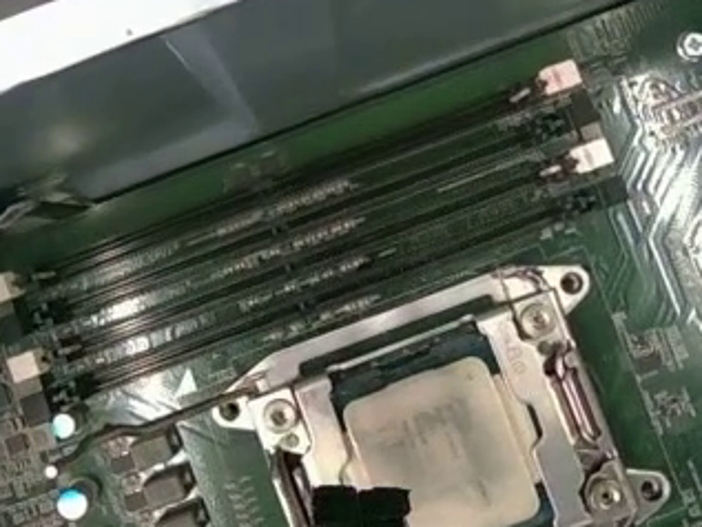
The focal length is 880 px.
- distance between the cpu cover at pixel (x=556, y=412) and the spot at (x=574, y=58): 9.1 cm.
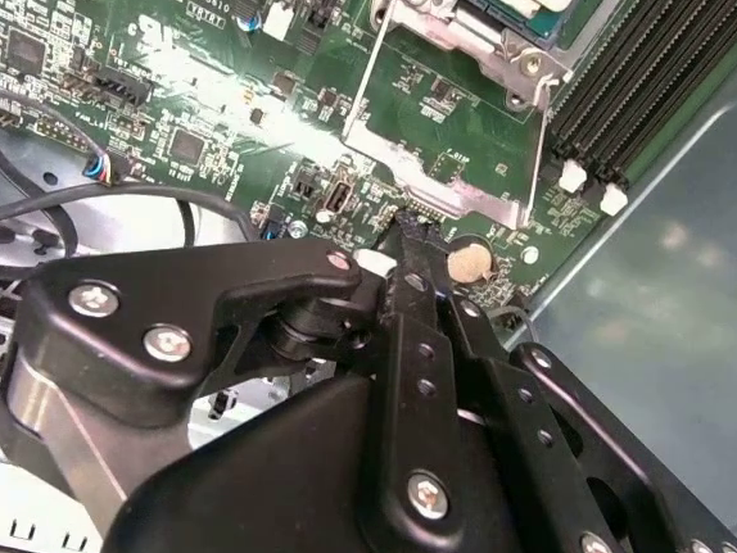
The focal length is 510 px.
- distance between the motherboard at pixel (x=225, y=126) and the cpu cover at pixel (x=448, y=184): 8.8 cm.
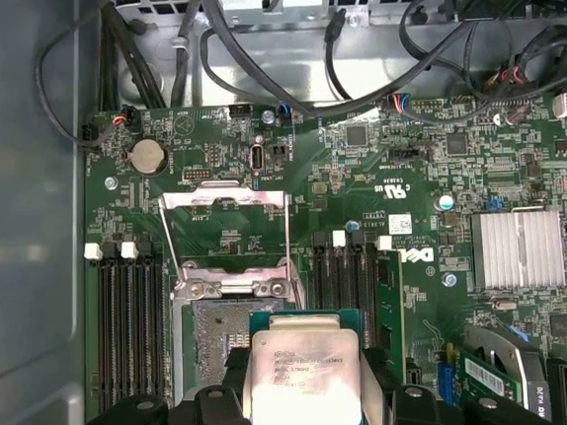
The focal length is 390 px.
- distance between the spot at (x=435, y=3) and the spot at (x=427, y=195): 12.0 cm.
